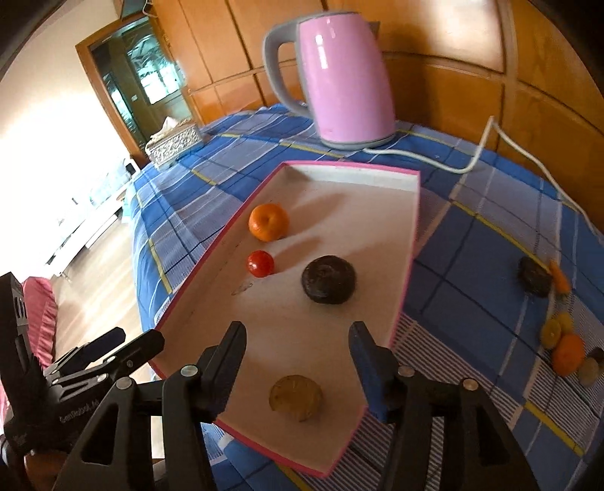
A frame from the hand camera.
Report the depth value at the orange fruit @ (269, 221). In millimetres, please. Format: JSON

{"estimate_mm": 229}

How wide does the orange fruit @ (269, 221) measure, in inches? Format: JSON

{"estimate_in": 1.7}

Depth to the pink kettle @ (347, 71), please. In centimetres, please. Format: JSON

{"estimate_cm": 24.1}

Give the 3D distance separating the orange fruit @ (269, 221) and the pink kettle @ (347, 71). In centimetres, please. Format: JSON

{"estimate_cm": 25.4}

